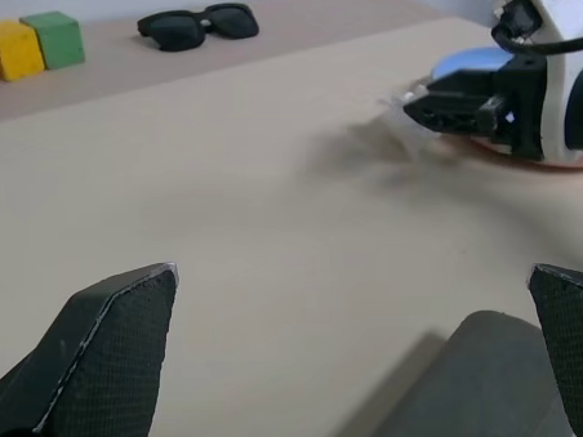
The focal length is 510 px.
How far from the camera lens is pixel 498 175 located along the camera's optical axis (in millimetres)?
393

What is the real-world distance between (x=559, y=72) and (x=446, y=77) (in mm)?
81

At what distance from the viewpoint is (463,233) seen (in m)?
0.330

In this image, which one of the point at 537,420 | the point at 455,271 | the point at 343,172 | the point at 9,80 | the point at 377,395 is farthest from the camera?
the point at 9,80

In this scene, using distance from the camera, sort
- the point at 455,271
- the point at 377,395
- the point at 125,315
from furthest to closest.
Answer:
the point at 455,271
the point at 377,395
the point at 125,315

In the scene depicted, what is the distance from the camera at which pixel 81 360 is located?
6.5 cm

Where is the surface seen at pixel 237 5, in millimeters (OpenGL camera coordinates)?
(-63, 252, -611)

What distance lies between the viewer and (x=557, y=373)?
0.296ft

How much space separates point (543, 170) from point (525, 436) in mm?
279

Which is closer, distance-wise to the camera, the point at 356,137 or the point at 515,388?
the point at 515,388

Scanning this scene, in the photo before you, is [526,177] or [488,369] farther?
[526,177]

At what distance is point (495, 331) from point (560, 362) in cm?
14.2

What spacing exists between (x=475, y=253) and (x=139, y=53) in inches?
16.17

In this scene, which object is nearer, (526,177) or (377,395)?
(377,395)

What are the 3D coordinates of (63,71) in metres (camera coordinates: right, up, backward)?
(-0.219, 0.141, -0.498)

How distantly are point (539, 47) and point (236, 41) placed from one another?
1.313 feet

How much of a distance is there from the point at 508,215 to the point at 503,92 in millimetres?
89

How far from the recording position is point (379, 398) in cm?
22.9

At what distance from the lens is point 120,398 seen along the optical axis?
7.4 cm

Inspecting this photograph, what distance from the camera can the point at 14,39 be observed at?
465mm

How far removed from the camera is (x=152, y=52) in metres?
0.553

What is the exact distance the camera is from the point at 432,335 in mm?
260

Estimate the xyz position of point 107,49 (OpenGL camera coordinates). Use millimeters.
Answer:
(-195, 180, -551)
